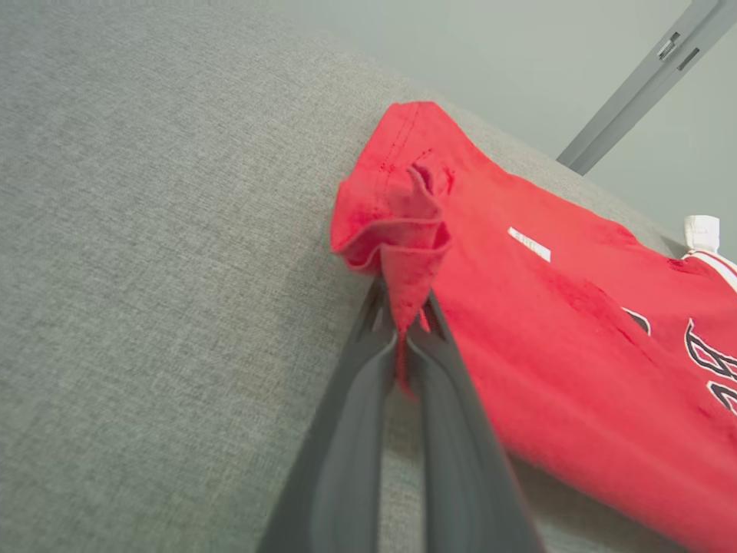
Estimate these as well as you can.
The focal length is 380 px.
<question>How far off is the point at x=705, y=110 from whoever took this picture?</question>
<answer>54.8 cm</answer>
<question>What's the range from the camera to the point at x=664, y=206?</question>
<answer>67.8 cm</answer>
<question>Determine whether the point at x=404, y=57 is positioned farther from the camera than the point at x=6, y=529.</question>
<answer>yep</answer>
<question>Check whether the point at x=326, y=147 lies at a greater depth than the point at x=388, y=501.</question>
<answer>yep</answer>
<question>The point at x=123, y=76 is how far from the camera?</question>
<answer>18.3 cm</answer>
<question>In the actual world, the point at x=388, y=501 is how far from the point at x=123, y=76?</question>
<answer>22.2 cm</answer>
